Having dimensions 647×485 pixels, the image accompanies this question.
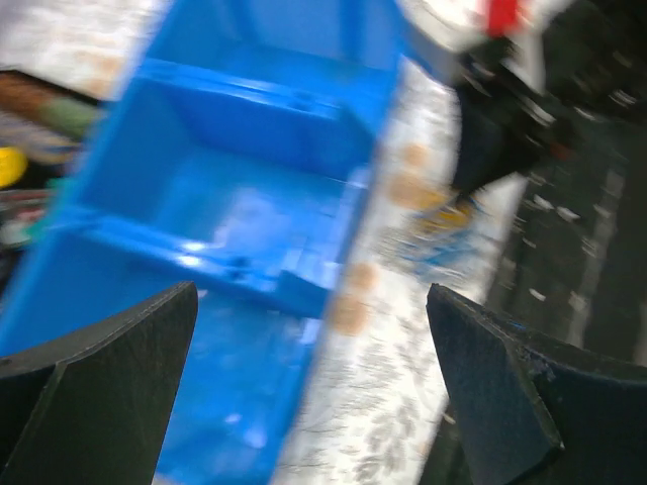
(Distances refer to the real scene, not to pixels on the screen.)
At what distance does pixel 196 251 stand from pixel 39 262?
13.2 cm

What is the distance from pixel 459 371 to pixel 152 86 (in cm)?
37.0

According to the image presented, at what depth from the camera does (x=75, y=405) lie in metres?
0.074

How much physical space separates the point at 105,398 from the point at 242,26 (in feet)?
1.612

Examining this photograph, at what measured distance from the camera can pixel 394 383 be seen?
369mm

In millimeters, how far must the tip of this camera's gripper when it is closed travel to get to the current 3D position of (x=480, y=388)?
68

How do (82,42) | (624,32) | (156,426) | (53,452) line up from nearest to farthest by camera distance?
(53,452) → (156,426) → (624,32) → (82,42)

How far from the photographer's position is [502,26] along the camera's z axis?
0.620 feet

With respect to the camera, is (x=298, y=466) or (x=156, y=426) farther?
(x=298, y=466)

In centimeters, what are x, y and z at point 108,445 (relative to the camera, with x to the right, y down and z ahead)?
(-4.6, 4.4, 8.7)

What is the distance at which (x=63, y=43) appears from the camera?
52.2 cm

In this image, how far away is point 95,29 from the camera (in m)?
0.524

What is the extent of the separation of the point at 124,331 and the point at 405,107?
16.63 inches

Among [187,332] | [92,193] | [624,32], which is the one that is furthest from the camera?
[92,193]

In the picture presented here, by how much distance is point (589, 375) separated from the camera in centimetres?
6.6

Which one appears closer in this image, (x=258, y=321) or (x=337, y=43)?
(x=258, y=321)

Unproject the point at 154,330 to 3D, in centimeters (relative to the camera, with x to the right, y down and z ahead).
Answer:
(-4.5, 2.4, 11.0)

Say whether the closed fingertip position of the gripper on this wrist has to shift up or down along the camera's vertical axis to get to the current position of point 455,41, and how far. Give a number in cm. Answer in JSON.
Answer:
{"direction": "up", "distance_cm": 12.1}

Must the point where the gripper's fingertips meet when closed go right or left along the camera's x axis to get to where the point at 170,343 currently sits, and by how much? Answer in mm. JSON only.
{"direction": "left", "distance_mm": 44}

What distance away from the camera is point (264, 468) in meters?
0.306

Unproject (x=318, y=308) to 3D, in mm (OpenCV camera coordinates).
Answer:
(3, 52, 331)

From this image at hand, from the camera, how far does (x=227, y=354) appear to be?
389 mm

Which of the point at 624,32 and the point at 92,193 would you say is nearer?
the point at 624,32

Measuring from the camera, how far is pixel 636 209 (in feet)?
1.285

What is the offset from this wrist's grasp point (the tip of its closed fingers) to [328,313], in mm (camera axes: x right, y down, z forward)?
(14, 49, 243)

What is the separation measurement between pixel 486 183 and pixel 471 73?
0.391 feet

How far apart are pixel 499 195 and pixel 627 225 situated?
12.4 cm
